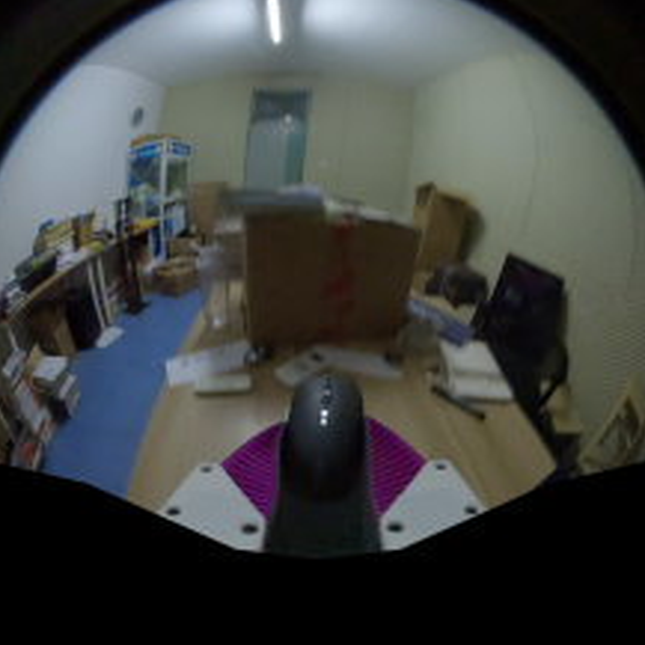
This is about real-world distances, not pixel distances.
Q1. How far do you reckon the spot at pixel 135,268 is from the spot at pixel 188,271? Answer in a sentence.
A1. It's about 0.61 m.

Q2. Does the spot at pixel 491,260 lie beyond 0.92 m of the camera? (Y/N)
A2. Y

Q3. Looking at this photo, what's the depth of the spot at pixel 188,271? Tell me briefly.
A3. Close to 2.46 m.

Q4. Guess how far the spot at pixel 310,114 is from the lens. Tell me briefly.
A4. Around 2.73 m.

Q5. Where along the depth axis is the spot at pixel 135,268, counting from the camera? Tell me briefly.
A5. Maybe 2.07 m.

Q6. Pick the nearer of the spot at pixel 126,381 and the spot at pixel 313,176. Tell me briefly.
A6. The spot at pixel 126,381, I think.

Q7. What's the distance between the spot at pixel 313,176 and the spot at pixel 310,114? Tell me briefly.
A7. Best guess: 0.99 m.

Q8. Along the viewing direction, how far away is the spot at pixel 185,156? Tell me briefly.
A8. Estimated at 2.63 m.

